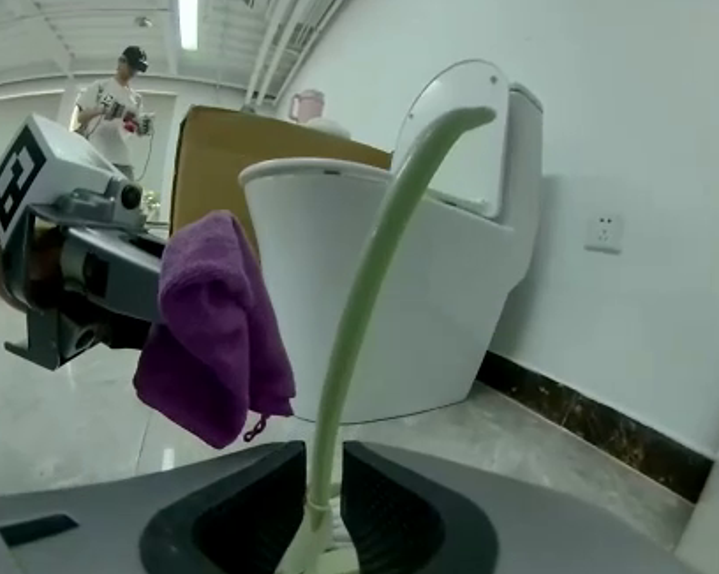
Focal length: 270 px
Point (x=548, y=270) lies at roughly 59.9 cm from the camera.
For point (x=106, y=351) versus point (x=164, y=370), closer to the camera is point (x=164, y=370).
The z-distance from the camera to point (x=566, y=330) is 54.7 cm.
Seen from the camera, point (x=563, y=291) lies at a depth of 56.5 cm.
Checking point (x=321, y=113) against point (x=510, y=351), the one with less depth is point (x=510, y=351).
